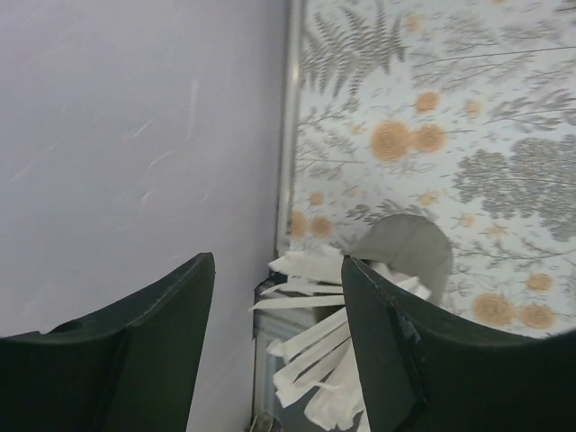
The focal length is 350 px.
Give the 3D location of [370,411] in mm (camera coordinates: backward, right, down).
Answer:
(-102, 26, 56)

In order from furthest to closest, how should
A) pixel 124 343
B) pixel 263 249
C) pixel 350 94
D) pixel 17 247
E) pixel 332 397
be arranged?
pixel 263 249, pixel 350 94, pixel 332 397, pixel 17 247, pixel 124 343

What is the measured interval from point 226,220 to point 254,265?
11.4cm

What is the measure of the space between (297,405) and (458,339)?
0.597 m

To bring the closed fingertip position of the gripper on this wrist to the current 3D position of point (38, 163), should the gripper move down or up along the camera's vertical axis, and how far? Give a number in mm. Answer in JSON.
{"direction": "up", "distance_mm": 57}

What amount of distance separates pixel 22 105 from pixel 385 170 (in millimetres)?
347

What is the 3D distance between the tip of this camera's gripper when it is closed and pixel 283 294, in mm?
401

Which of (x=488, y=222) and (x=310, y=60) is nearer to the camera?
(x=488, y=222)

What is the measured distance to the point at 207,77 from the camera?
0.364m

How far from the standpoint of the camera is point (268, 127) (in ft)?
1.575

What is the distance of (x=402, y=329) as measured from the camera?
76 mm

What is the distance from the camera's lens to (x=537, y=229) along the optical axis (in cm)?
35.2

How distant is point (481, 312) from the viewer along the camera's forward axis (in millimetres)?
397

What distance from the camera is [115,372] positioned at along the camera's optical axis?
0.062 meters

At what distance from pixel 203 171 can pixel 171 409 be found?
317 millimetres

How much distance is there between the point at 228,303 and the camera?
1.599 ft

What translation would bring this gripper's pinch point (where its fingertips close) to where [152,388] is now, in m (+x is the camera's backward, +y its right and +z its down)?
(0.070, -0.028, 0.020)

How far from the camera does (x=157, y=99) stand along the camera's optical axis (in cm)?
31.8

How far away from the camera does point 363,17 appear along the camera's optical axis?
387mm

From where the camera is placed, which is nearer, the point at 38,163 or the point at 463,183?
the point at 38,163

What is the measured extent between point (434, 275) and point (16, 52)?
0.368 metres

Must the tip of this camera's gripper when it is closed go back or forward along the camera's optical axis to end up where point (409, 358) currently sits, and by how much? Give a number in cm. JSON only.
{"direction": "back", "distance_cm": 7.8}

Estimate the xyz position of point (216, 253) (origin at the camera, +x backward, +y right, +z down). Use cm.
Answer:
(-43.8, -8.0, 4.2)

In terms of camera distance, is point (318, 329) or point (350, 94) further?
point (350, 94)

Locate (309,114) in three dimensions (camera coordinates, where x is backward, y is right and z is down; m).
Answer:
(-0.447, 0.036, -0.132)

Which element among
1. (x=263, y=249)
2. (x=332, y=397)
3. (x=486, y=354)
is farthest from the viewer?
(x=263, y=249)

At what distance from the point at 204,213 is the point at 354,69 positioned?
0.783ft
